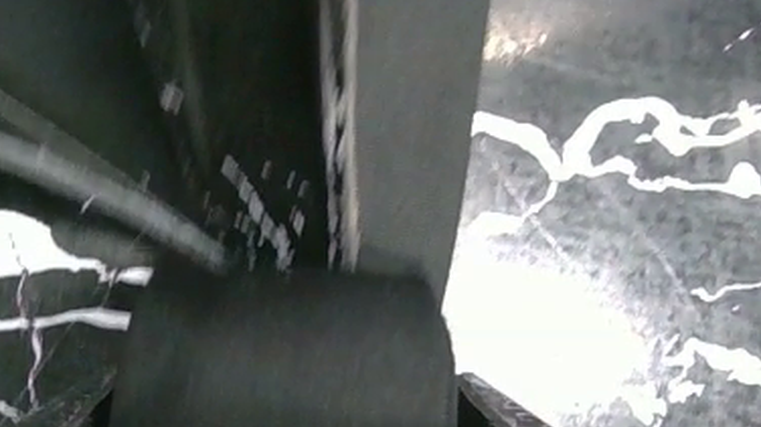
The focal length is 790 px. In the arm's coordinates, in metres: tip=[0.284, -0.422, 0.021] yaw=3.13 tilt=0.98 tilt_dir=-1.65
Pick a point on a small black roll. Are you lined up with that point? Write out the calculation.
Small black roll: at (284, 407)
Spot straight below the gripper: (288, 391)
Error right in the picture ~ -0.004 m
Error up in the picture ~ -0.002 m
Picture right, in the arm's axes = (cos(yaw), sin(yaw)) = (cos(3.13), sin(3.13)) = (-1.000, 0.012)
Picture up, in the arm's axes = (-sin(yaw), cos(yaw)) = (-0.012, -1.000)
Move = error right * picture right + error up * picture up = -0.004 * (-1.000, 0.012) + (-0.002) * (-0.012, -1.000) = (0.004, 0.002) m
New position = tip + move = (0.284, -0.422) + (0.004, 0.002) = (0.288, -0.420) m
Length of the move = sqrt(0.004**2 + 0.002**2) = 0.004 m
Lined up (within 0.02 m)? 0.004 < 0.02, so yes
